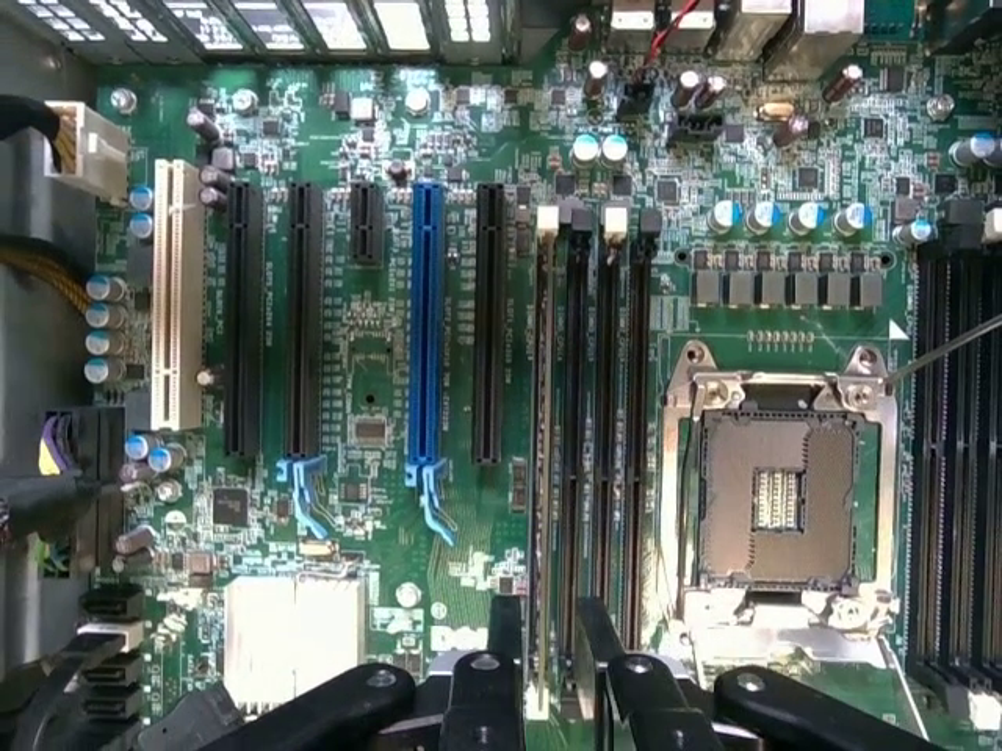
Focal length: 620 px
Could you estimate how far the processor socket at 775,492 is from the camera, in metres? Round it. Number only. 0.20
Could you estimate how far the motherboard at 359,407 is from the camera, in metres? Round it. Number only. 0.21
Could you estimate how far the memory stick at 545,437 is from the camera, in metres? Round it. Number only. 0.20
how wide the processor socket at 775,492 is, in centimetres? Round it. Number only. 5
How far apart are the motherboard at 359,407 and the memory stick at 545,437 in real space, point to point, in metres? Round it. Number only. 0.06
